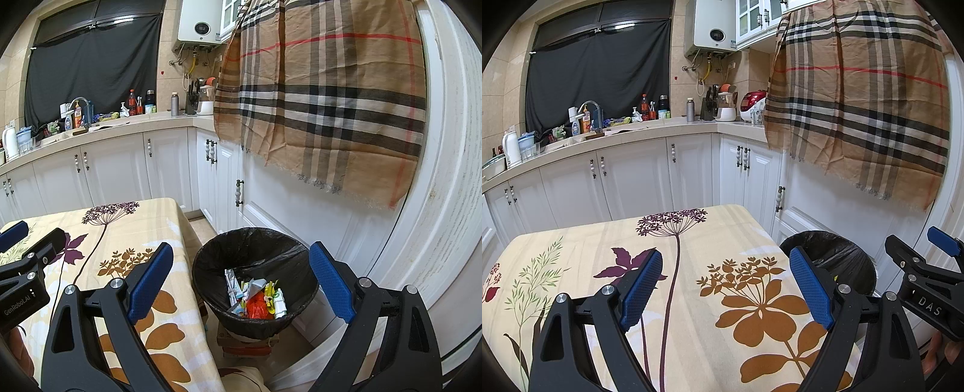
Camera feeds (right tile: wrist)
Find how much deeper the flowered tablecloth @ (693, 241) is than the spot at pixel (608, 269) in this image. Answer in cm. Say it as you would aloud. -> Eight centimetres
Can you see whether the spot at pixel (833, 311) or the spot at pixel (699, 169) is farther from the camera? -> The spot at pixel (699, 169)
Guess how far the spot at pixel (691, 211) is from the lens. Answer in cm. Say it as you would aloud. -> Forty-five centimetres
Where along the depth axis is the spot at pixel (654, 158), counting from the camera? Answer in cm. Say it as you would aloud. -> One hundred three centimetres
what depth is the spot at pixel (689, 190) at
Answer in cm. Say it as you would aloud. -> One hundred twenty-four centimetres
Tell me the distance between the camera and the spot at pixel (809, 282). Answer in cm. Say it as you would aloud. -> Eight centimetres
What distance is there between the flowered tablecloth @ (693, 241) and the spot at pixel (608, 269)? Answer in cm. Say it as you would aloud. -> Seventeen centimetres
